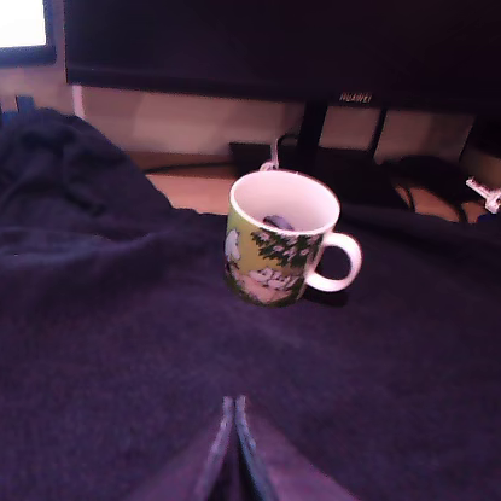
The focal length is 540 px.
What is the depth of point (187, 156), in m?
0.66
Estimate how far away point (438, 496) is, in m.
0.31
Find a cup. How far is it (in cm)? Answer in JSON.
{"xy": [278, 238], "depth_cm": 38.3}
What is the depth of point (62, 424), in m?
0.31
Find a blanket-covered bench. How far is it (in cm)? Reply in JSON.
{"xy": [63, 362], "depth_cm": 34.9}
